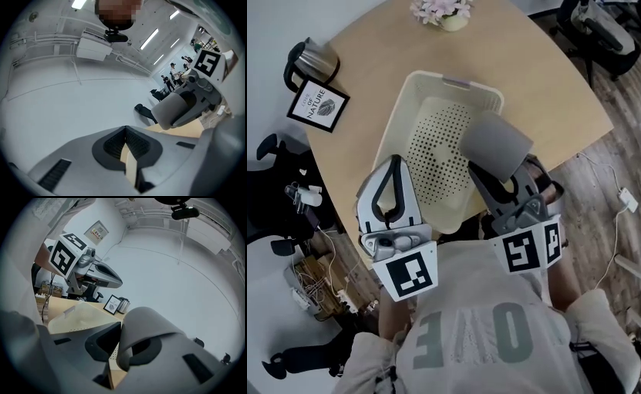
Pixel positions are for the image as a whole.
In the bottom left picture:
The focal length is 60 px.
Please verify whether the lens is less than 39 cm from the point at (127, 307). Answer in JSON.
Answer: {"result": false}
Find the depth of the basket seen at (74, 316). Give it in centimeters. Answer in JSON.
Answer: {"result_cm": 24.1}
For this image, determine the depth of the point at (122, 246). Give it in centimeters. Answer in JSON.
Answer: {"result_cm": 149.8}
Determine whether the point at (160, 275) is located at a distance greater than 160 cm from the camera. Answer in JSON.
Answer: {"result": false}
